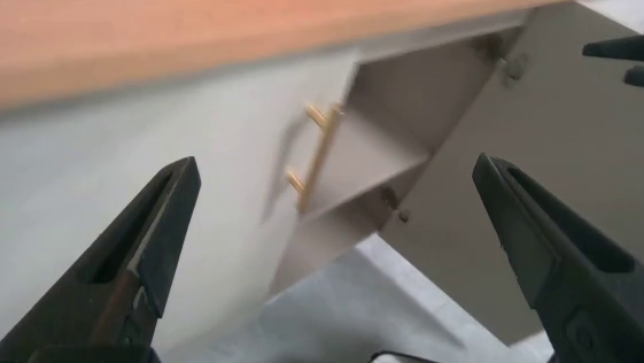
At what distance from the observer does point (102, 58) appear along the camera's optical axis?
0.541 ft

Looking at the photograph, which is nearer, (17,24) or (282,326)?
(17,24)

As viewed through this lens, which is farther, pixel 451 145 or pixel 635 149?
pixel 451 145

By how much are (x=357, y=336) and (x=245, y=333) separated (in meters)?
0.275

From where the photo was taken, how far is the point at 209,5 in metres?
0.211

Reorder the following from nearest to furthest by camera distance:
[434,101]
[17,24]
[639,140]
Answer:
[17,24] < [639,140] < [434,101]

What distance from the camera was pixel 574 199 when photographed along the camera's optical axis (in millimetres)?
623

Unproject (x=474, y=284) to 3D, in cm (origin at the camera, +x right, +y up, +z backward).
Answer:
(34.7, -23.4, -86.0)

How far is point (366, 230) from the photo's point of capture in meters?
0.977

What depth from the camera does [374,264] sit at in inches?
41.38

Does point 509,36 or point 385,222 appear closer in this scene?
point 509,36

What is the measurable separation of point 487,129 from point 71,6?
0.649 m

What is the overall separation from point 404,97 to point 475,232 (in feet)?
1.051

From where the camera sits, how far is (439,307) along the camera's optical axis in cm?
103.5

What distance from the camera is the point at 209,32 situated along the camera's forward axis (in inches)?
7.76

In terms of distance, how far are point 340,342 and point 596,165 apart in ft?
2.085

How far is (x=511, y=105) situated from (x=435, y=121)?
14.8 centimetres

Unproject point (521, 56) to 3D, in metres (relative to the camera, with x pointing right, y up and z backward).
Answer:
(0.305, 0.191, -0.580)

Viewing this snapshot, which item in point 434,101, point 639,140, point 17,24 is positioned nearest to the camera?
point 17,24

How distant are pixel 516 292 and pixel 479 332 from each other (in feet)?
0.945

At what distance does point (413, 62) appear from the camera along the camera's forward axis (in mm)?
725

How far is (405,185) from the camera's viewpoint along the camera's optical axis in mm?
851

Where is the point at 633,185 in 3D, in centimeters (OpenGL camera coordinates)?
(46.0, -0.6, -56.2)
